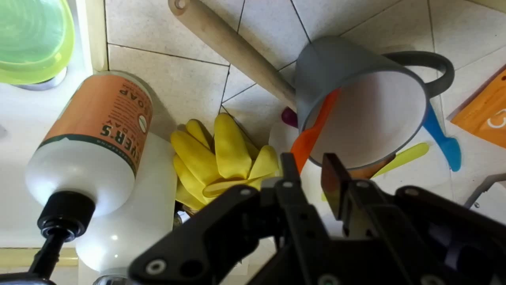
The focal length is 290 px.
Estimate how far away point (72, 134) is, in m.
0.196
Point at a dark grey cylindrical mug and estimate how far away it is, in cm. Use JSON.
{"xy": [376, 117], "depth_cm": 25.9}
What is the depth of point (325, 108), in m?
0.225
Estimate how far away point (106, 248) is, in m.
0.226
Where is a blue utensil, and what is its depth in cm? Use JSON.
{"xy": [447, 143], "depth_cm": 38.3}
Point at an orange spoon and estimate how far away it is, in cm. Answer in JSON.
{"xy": [304, 143], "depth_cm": 20.8}
